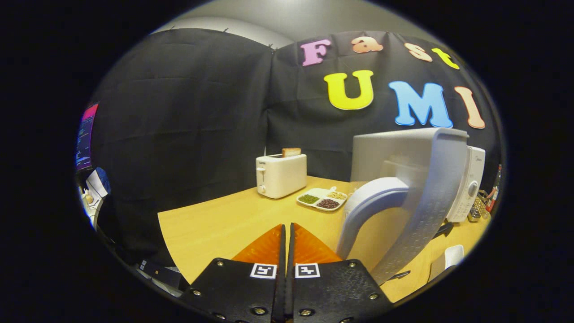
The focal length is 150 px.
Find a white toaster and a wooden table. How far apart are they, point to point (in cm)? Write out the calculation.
White toaster: pixel (280, 176), depth ≈ 51.2 cm
Wooden table: pixel (215, 224), depth ≈ 33.4 cm
Offset across the image ≈ 22.2 cm
Depth offset = 51.2 − 33.4 = 17.8 cm
Total distance = √(offset across the image² + depth offset²) = √(22.2² + 17.8²) = 28.5 cm
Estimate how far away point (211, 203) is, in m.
0.47
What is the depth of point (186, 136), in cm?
62.7
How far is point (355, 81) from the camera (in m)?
0.66
